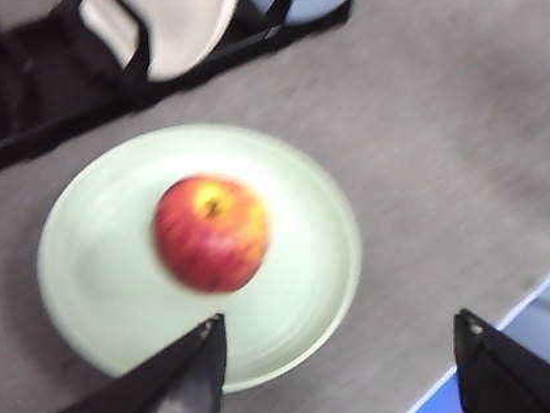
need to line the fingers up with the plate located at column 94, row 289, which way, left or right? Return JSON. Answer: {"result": "left"}
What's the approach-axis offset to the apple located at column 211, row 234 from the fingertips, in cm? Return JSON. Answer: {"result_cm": 20.8}
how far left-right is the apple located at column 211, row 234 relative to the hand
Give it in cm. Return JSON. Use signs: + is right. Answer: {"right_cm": -7.6}
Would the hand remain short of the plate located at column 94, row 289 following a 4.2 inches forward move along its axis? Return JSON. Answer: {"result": true}
